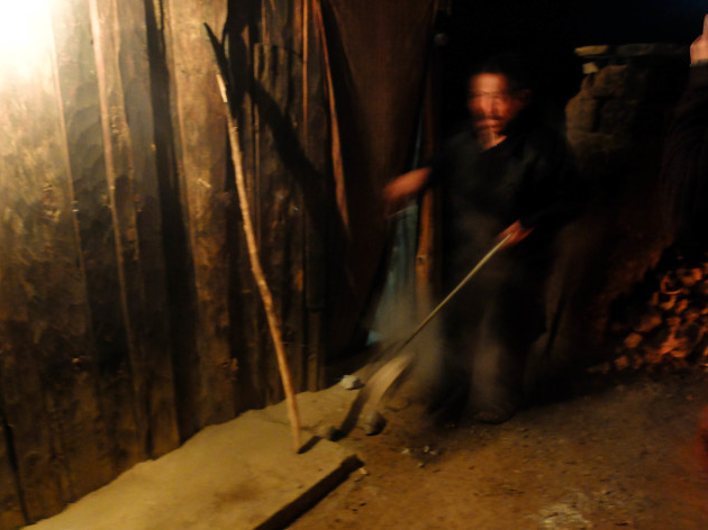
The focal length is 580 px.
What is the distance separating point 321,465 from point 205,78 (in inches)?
91.2

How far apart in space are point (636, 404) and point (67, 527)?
149 inches

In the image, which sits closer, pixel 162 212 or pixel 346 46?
pixel 162 212

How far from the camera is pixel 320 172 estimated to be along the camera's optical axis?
3936mm

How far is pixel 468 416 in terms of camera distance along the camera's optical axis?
4176mm

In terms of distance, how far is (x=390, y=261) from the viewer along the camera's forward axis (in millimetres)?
4689

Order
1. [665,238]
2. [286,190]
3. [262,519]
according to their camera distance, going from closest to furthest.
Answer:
[262,519] → [286,190] → [665,238]

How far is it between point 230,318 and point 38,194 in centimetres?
139

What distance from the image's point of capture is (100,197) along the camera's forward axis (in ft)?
9.26

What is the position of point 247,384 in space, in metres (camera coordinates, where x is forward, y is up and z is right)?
(3.89, -0.81, -0.72)

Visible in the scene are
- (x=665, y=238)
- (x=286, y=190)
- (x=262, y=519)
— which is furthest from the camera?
(x=665, y=238)

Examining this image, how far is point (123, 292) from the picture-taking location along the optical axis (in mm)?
2992

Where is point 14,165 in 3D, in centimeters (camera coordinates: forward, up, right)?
(249, 43, -147)

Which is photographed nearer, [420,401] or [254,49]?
[254,49]

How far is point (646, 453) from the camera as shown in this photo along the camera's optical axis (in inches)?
145

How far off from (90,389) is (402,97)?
288 cm

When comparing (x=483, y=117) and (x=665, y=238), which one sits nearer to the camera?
(x=483, y=117)

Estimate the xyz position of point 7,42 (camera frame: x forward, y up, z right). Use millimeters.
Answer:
(2404, 932, -1448)

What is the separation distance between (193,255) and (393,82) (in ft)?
6.45

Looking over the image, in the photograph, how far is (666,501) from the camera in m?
3.24

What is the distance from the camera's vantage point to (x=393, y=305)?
16.3ft

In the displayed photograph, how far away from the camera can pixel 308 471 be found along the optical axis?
3.34m

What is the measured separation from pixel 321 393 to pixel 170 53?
256 centimetres
